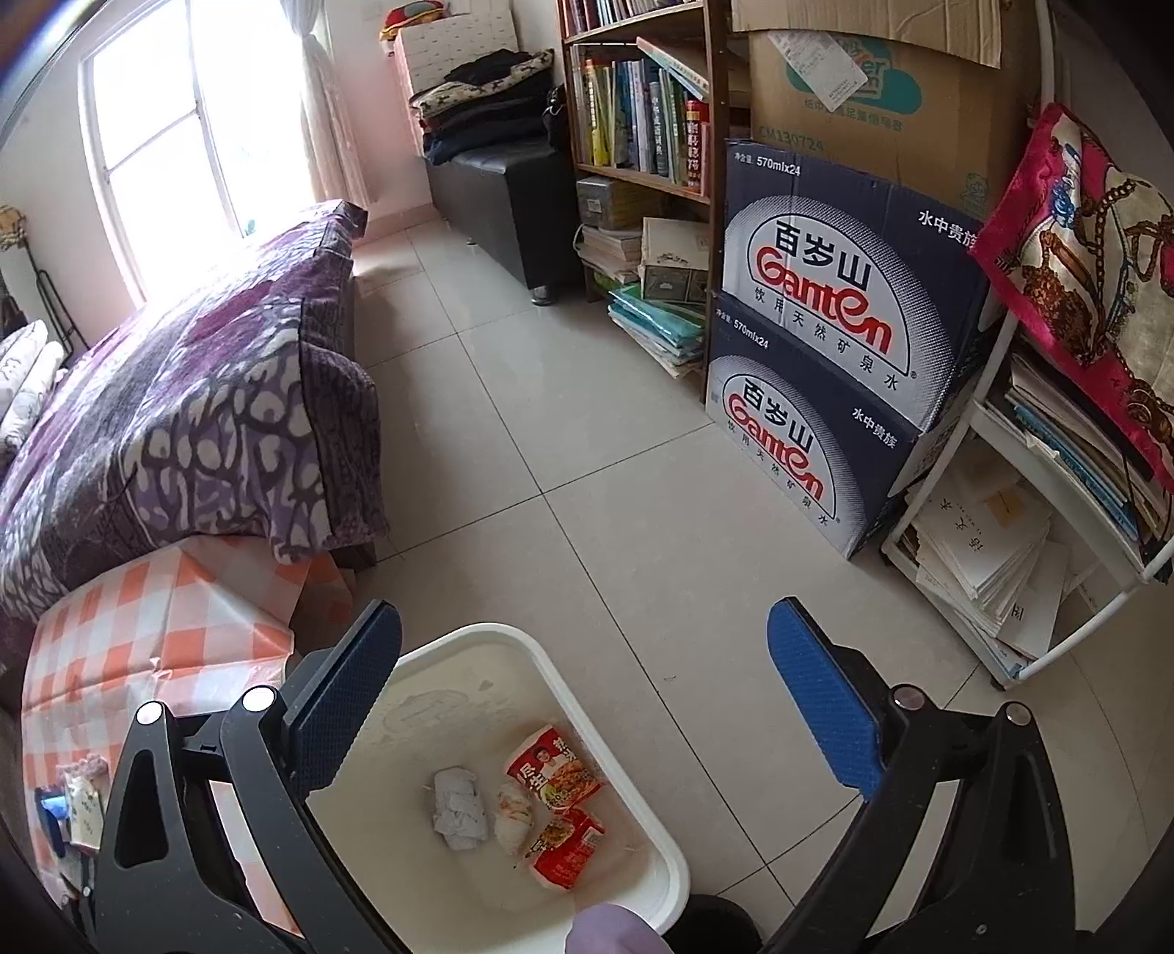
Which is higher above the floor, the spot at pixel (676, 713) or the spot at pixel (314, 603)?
The spot at pixel (314, 603).
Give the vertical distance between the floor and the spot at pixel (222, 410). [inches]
About 13.3 in.
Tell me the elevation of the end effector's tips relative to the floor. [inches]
About 16.0 in.
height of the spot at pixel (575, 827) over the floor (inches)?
About 2.2 in.
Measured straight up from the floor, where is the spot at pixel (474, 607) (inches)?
About 0.0 in.
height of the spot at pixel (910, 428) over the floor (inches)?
About 9.5 in.
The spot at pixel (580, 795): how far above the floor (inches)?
About 2.3 in.
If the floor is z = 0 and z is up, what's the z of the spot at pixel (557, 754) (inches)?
About 2.5 in.
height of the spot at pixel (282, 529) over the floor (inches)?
About 8.8 in.
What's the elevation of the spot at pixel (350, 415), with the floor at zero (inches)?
About 9.8 in.
